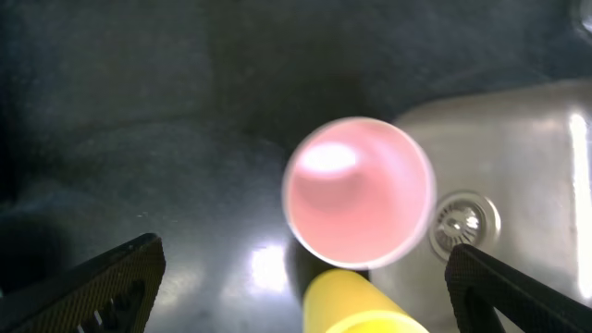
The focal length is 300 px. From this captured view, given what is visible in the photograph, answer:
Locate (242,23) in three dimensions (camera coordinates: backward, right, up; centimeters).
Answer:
(-21.5, -3.3, 10.3)

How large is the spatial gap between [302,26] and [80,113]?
0.545 ft

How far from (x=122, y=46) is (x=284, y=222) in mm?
167

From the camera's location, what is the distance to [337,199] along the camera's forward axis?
0.223m

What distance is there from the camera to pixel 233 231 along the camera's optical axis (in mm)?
221

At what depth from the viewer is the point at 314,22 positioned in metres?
0.224

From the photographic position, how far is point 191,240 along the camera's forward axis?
217mm

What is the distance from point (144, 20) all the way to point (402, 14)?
193 mm

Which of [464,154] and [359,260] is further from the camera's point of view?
[464,154]

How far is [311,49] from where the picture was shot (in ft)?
0.735

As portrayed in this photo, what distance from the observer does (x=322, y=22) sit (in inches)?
8.85

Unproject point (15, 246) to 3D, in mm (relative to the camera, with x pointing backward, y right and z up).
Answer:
(-199, -184, -53)

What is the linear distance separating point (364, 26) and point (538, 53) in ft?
0.536

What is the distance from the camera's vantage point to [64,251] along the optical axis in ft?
0.668

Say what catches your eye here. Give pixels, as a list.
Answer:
- pink cup (359,192)

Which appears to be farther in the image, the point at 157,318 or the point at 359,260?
the point at 157,318

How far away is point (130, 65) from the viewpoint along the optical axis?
8.02 inches
